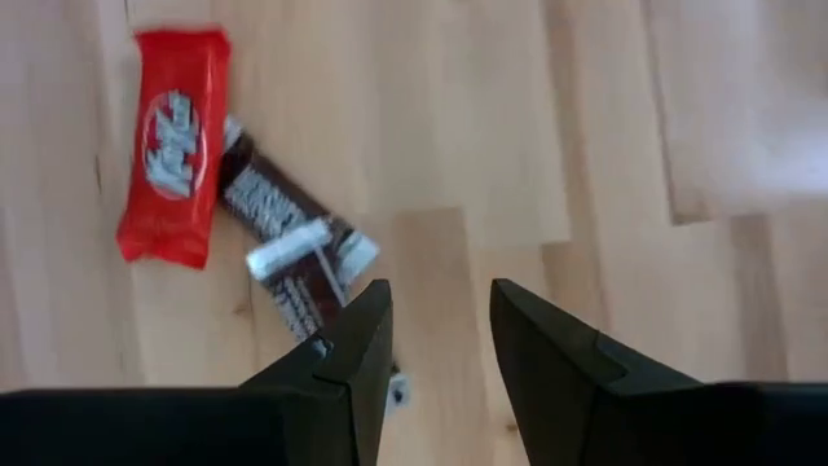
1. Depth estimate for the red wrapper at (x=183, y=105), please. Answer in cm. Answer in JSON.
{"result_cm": 15.2}
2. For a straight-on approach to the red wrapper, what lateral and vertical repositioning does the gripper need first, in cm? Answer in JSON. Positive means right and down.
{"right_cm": -9.3, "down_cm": -4.5}
